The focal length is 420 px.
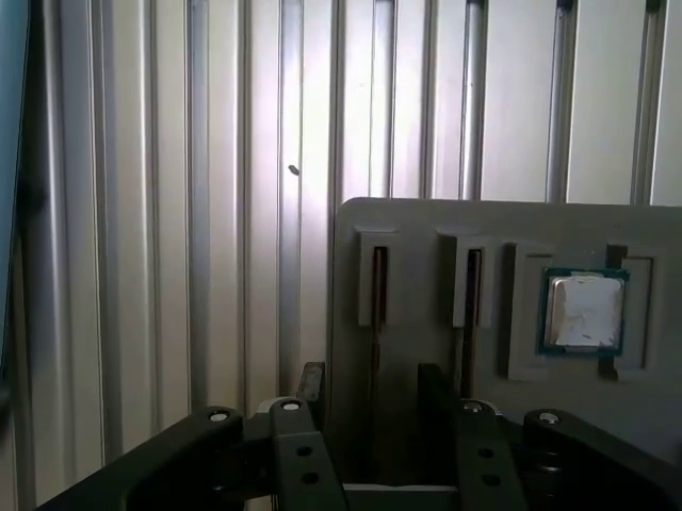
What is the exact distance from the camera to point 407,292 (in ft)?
0.59

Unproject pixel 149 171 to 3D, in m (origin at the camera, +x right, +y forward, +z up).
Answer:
(-0.083, 0.181, 0.038)

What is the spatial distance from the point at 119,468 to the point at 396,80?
0.17m

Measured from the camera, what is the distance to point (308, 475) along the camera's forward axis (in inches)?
3.19

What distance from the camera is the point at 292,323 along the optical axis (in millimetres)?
189

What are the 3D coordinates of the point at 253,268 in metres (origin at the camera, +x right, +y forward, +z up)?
(-0.039, 0.186, -0.004)

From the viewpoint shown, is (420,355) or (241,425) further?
(420,355)

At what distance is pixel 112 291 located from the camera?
0.18 metres

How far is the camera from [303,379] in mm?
140

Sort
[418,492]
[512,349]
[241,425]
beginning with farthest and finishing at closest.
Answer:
[512,349], [241,425], [418,492]

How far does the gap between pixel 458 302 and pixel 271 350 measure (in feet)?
0.28

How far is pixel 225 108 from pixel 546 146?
0.14m

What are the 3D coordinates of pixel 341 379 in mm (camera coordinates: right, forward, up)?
(0, 185, -52)

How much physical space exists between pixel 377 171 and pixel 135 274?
0.12 meters

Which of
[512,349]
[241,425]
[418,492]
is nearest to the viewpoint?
[418,492]

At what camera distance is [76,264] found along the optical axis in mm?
183

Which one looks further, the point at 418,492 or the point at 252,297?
the point at 252,297

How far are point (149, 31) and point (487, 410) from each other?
19.3 centimetres

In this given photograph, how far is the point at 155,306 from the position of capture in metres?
0.19

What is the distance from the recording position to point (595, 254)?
0.18 m

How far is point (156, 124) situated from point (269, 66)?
54mm

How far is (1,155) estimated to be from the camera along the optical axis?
0.491 feet
